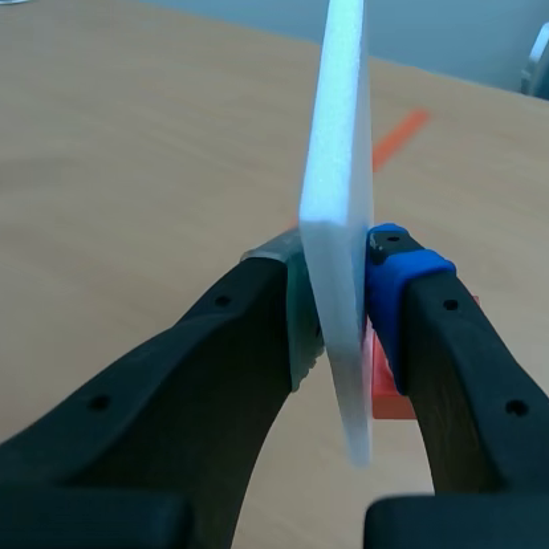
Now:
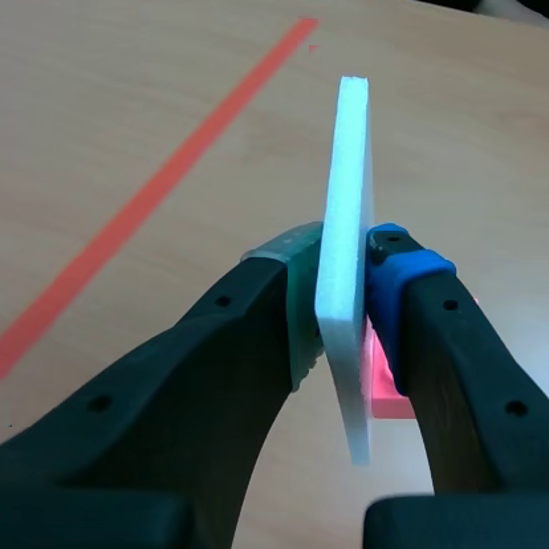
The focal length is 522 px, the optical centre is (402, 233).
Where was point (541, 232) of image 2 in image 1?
out of view
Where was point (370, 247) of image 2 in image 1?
on the gripper
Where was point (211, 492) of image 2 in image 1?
on the gripper
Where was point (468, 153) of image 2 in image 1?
out of view
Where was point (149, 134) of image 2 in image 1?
[253, 218]
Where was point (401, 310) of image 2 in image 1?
on the gripper
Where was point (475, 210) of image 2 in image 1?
out of view
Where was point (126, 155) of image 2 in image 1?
[228, 238]
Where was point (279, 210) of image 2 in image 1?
hidden
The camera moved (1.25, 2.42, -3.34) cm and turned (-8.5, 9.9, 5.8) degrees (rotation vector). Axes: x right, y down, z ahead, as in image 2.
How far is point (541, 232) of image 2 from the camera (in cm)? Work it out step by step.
Same point in image 1: out of view, so can't triangulate
Depth by eye ≈ 37.7 cm
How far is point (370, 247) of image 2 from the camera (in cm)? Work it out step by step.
Same point in image 1: it moves with the camera, so can't triangulate
Depth by eye ≈ 11.2 cm
